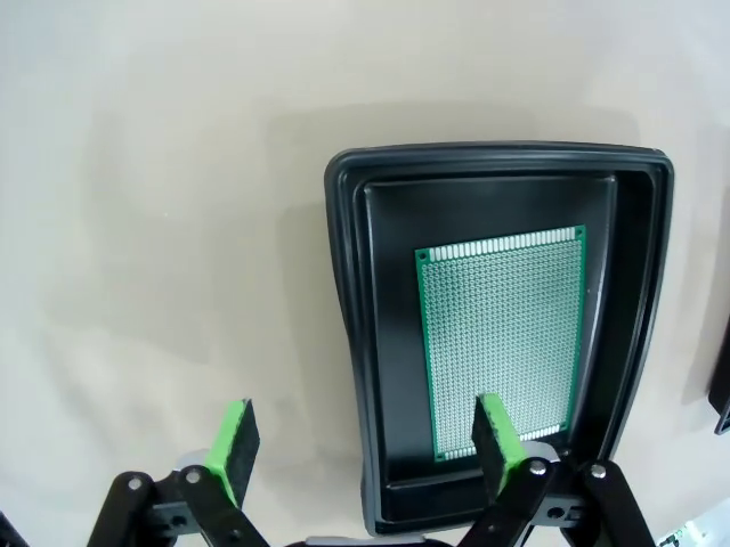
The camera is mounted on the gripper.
Input: Nearer to camera: the surface at (414, 245), or the surface at (291, 445)?
Output: The surface at (414, 245) is nearer the lens.
Input: Nearer to camera: the surface at (454, 507), or the surface at (372, 206)?
Output: The surface at (372, 206) is nearer the lens.
Input: Nearer to camera: the surface at (577, 166), or the surface at (518, 199)?
Output: The surface at (577, 166) is nearer the lens.
Input: What's the depth of the surface at (59, 136) in this frame?
Output: Roughly 135 millimetres.
Input: How far is the surface at (577, 166) located from the surface at (372, 206)?
Output: Best guess: 79 millimetres.
Input: distance the surface at (59, 136) and the surface at (414, 245)
Output: roughly 162 millimetres
Input: Estimate how far the surface at (518, 199) lies from the surface at (291, 445) in the physical scene.
Output: I get 159 millimetres.
